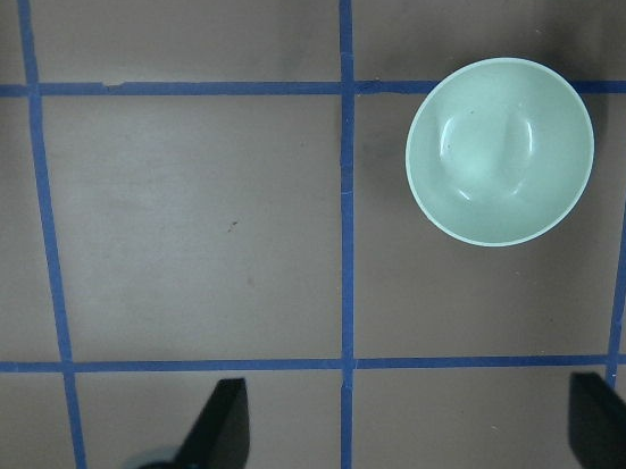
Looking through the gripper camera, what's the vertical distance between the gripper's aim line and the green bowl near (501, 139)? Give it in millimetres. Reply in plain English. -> The green bowl is 74 mm up.
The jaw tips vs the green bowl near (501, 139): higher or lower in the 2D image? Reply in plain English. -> In the 2D image, the jaw tips appear lower than the green bowl near (501, 139).
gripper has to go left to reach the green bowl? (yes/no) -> No
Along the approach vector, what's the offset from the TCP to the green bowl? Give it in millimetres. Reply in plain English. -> About 274 mm.
